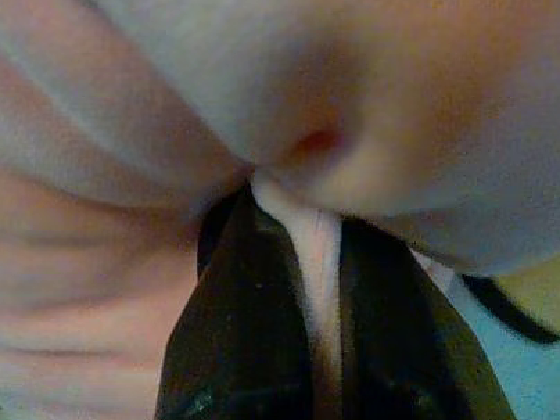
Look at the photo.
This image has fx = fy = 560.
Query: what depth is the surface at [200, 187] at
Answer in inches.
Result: 3.1 in.
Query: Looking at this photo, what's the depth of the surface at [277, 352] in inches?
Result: 2.5 in.
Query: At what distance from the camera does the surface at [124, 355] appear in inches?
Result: 4.1 in.
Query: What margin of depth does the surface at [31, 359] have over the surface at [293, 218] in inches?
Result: 1.3 in.
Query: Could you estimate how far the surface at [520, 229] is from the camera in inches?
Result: 2.8 in.
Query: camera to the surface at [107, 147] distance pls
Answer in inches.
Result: 2.7 in.
